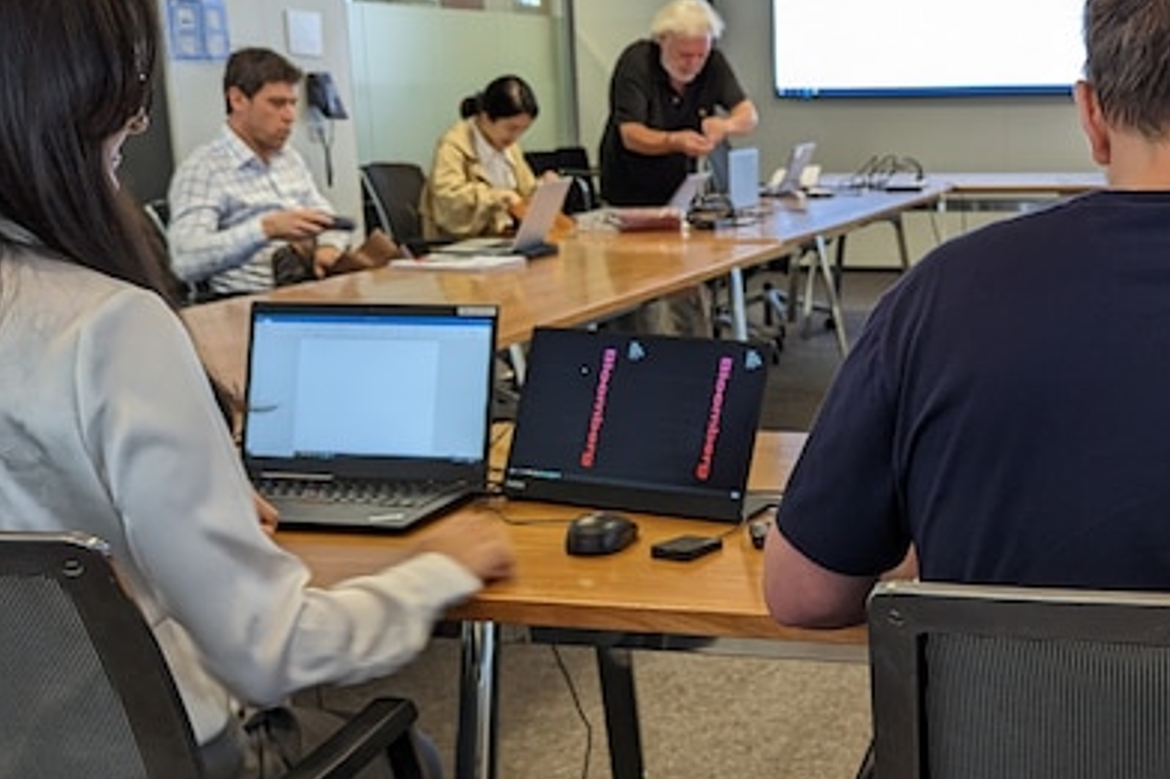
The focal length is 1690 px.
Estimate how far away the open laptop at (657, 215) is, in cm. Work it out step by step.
Opposite edges: (608, 219), (707, 177)
True size ≈ 35.7 cm
Apparent size = sqrt((707 - 608)^2 + (219 - 177)^2) = 108 px
Depth = focal length * true size / apparent size = 1690 * 35.7 / 108 = 558.6 cm
